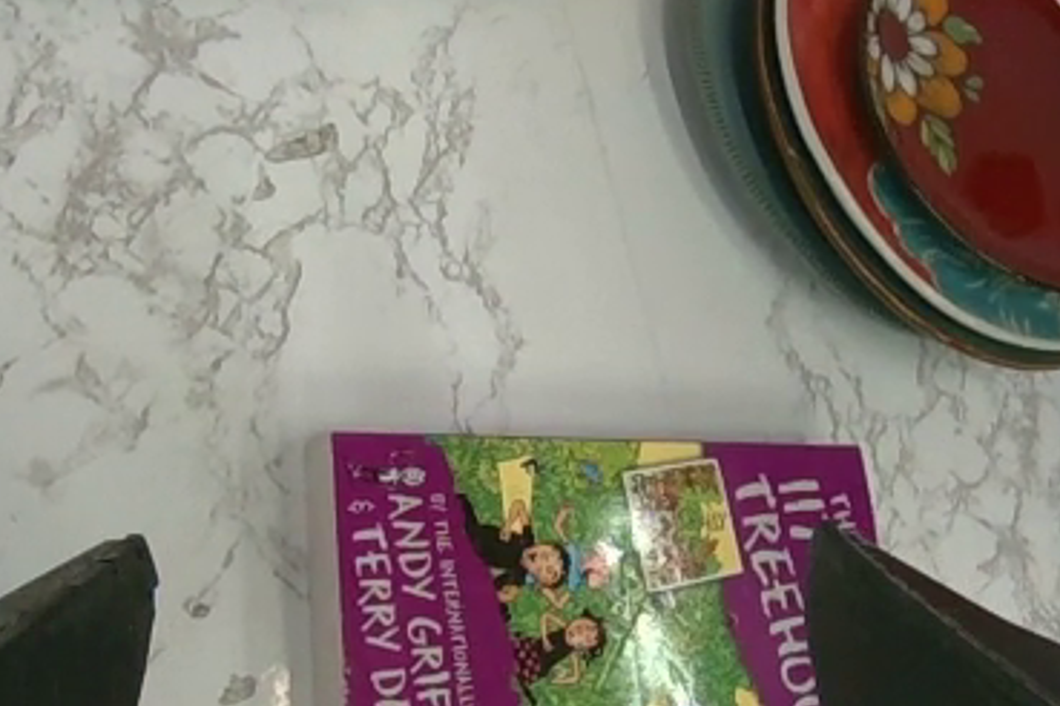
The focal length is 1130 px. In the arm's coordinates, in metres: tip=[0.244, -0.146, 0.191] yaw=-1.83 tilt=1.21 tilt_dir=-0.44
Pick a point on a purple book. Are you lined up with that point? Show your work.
Purple book: pixel (564, 632)
Where the gripper would land if it went straight down: (194, 665)
Error right in the picture ≈ 0.102 m
Error up in the picture ≈ 0.010 m
Picture right, in the arm's axes = (cos(yaw), sin(yaw)) = (cos(-1.83), sin(-1.83)) = (-0.256, -0.967)
Picture up, in the arm's axes = (-sin(yaw), cos(yaw)) = (0.967, -0.256)
Move = error right * picture right + error up * picture up = 0.102 * (-0.256, -0.967) + 0.010 * (0.967, -0.256) = (-0.016, -0.101) m
New position = tip + move = (0.244, -0.146) + (-0.016, -0.101) = (0.228, -0.247) m
Length of the move = sqrt((-0.016)^2 + (-0.101)^2) = 0.102 m
Lined up (within 0.02 m)? 0.102 >= 0.02, so no
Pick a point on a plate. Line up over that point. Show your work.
Plate: pixel (1003, 67)
Where the gripper would land if it went straight down: (194, 665)
Error right in the picture ≈ 0.294 m
Error up in the picture ≈ 0.240 m
Picture right, in the arm's axes = (cos(yaw), sin(yaw)) = (cos(-1.83), sin(-1.83)) = (-0.256, -0.967)
Picture up, in the arm's axes = (-sin(yaw), cos(yaw)) = (0.967, -0.256)
Move = error right * picture right + error up * picture up = 0.294 * (-0.256, -0.967) + 0.240 * (0.967, -0.256) = (0.157, -0.346) m
New position = tip + move = (0.244, -0.146) + (0.157, -0.346) = (0.401, -0.492) m
Length of the move = sqrt(0.157^2 + (-0.346)^2) = 0.380 m
Lined up before the move (within 0.02 m)? 0.380 >= 0.02, so no
